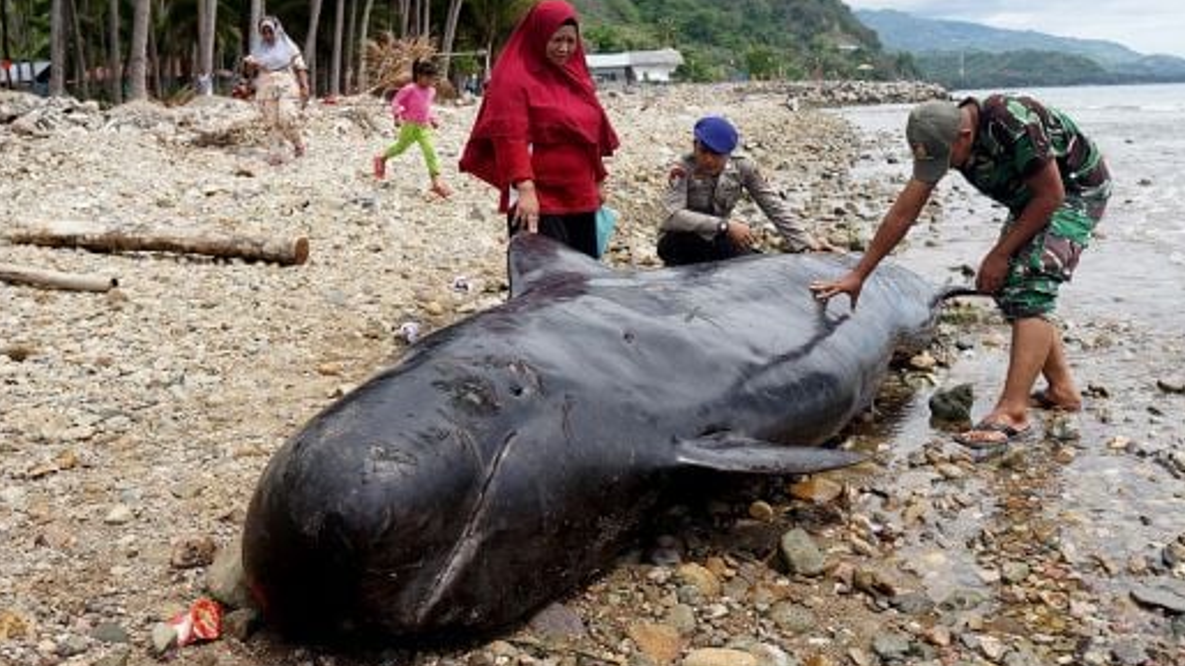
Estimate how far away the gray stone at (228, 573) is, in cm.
347.5
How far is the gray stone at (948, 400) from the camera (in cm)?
610.2
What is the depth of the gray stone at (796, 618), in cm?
377.3
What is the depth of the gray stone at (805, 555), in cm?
417.2
